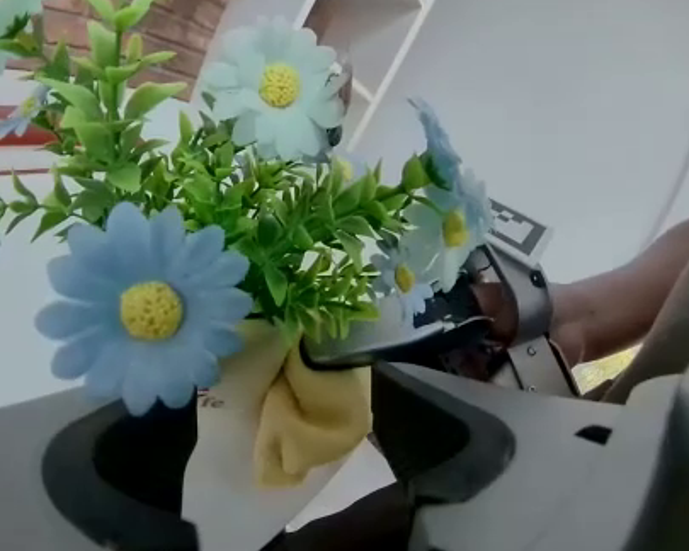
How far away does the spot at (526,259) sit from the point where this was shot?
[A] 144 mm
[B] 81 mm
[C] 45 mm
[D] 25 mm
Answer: [A]
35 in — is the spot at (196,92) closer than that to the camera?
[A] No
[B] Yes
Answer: [B]
